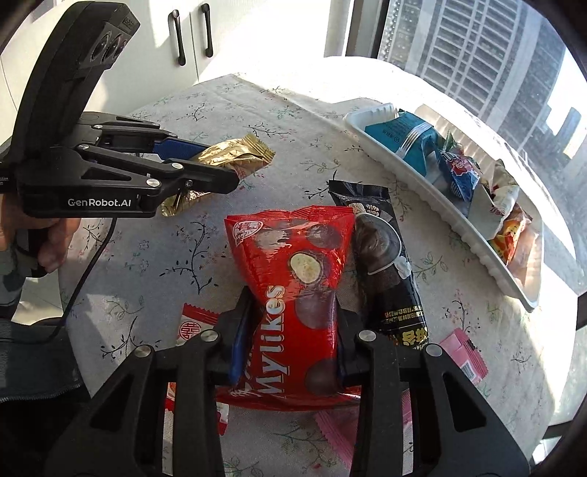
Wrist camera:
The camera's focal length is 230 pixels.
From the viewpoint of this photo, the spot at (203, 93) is 29 centimetres away.
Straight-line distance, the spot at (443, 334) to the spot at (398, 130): 20 centimetres.
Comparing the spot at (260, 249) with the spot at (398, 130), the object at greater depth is the spot at (398, 130).
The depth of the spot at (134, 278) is 14 centimetres.
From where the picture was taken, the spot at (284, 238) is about 11 centimetres away.
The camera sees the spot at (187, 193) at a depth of 14 centimetres.
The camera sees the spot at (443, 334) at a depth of 13 centimetres.
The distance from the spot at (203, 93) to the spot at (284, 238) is 31 centimetres.
